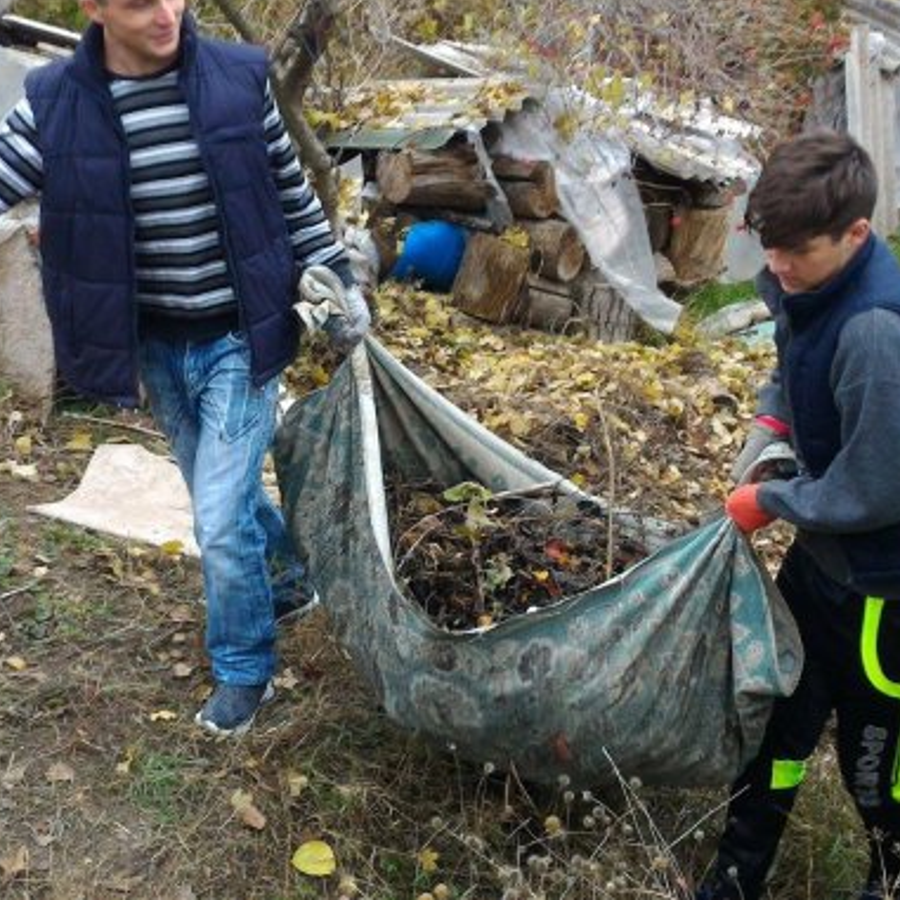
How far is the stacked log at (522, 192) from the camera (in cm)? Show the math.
Edge pixels: (496, 158), (557, 217)
Real span: about 35.1 cm
Apparent span = sqrt((557 - 496)^2 + (217 - 158)^2) = 85 px
Focal length: about 1600 px
Distance from the camera = focal length * real span / apparent span = 1600 * 35.1 / 85 = 660.7 cm
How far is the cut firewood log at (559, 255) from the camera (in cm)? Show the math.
Edge pixels: (524, 224), (575, 281)
Real span: about 31.0 cm
Apparent span = sqrt((575 - 524)^2 + (281 - 224)^2) = 76 px
Distance from the camera = focal length * real span / apparent span = 1600 * 31.0 / 76 = 652.6 cm
